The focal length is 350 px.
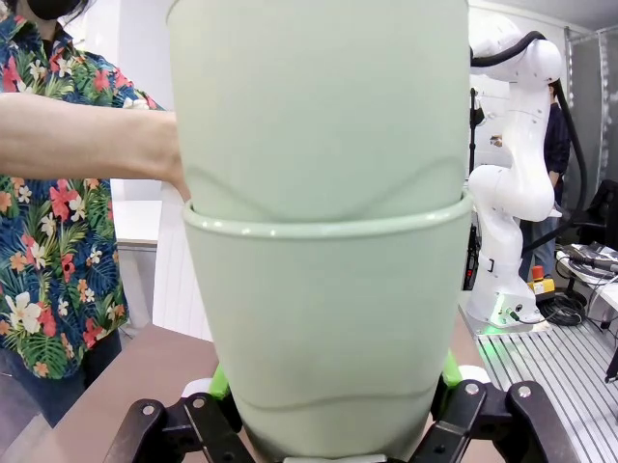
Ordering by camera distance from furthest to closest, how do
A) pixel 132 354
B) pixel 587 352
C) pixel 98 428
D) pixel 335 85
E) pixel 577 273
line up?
pixel 577 273
pixel 587 352
pixel 132 354
pixel 98 428
pixel 335 85

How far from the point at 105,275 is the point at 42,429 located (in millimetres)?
1409

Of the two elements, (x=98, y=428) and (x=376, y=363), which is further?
(x=98, y=428)

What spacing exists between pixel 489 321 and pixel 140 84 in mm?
2179

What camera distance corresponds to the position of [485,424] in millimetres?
84

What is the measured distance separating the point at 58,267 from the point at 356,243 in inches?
24.52

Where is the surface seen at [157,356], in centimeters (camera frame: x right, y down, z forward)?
(-25.3, 19.6, 52.1)

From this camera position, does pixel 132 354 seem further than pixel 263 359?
Yes

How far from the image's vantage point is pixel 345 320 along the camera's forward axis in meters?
0.071

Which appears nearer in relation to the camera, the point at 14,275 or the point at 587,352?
the point at 14,275

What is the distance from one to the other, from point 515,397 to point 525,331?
0.879m

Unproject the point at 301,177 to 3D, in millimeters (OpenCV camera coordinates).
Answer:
(-2, -11, 62)

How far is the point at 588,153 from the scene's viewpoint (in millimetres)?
2802

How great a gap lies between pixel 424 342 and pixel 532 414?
0.041 m

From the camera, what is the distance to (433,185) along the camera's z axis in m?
0.066

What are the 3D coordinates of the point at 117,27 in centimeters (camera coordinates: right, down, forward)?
(-109.9, -120.2, 152.0)

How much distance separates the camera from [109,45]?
155.5 centimetres

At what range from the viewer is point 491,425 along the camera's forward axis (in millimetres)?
84

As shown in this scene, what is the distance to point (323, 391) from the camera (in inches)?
3.13

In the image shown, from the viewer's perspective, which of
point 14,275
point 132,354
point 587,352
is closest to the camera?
point 14,275

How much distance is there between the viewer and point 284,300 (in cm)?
7.0

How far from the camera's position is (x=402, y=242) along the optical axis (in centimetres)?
6.6

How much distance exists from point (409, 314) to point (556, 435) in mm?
55
